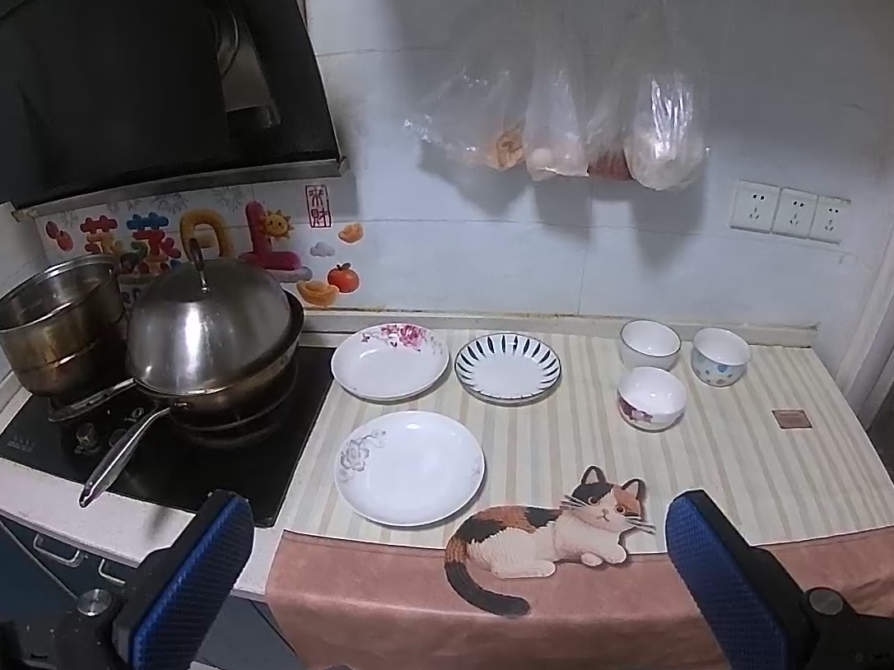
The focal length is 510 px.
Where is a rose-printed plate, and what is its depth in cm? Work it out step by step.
Location: (390, 362)
Endpoints: (331, 363), (449, 363)
Span in the image = 449 - 331 = 118 px
Physical span ≈ 20.5 cm
Distance from the camera = focal length · physical span / span in the image = 510 · 20.5 / 118 = 88.6 cm
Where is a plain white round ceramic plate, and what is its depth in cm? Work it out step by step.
Location: (409, 467)
Endpoints: (333, 469), (486, 469)
Span in the image = 486 - 333 = 153 px
Physical span ≈ 20.9 cm
Distance from the camera = focal length · physical span / span in the image = 510 · 20.9 / 153 = 69.7 cm
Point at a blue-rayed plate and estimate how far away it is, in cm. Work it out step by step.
Location: (508, 366)
Endpoints: (453, 368), (561, 368)
Span in the image = 561 - 453 = 108 px
Physical span ≈ 18.2 cm
Distance from the camera = focal length · physical span / span in the image = 510 · 18.2 / 108 = 85.9 cm
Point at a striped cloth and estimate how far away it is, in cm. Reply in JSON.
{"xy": [742, 455], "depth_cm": 67.5}
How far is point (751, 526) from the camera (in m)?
0.573
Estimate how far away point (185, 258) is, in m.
0.911
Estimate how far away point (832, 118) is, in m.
0.613
